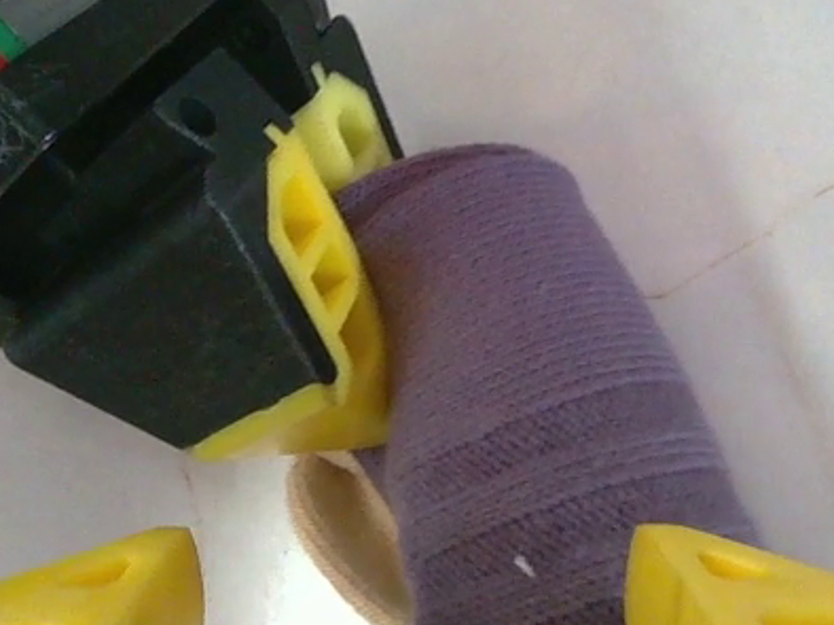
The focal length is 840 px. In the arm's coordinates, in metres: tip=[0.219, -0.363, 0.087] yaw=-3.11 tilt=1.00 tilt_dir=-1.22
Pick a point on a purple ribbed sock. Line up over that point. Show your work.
Purple ribbed sock: pixel (498, 251)
Where the gripper would land: (582, 613)
Gap right in the image ≈ 0.005 m (as if seen from straight overhead; perspective puts the point's pixel left of the landing spot)
Gap up in the image ≈ 0.051 m
Image right, in the arm's axes = (cos(yaw), sin(yaw)) = (cos(-3.11), sin(-3.11)) = (-1.000, -0.032)
Image up, in the arm's axes = (-sin(yaw), cos(yaw)) = (0.032, -1.000)
Move = gap right * image right + gap up * image up = 0.005 * (-1.000, -0.032) + 0.051 * (0.032, -1.000) = (-0.003, -0.051) m
Target = tip + move = (0.219, -0.363) + (-0.003, -0.051) = (0.216, -0.414) m
Length of the move = sqrt((-0.003)^2 + (-0.051)^2) = 0.051 m
Already lined up (within 0.02 m)? 0.051 >= 0.02, so no
